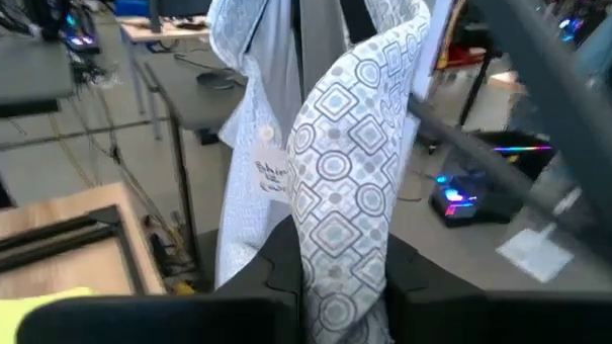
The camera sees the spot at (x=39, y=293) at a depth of 539 mm.
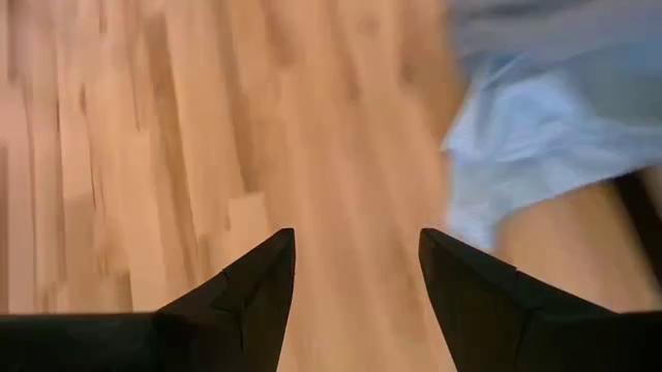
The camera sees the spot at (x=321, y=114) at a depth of 366 mm.
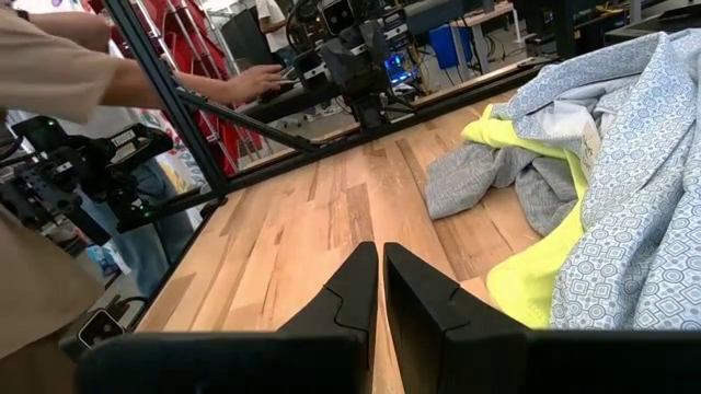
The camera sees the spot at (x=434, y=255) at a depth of 335 mm.
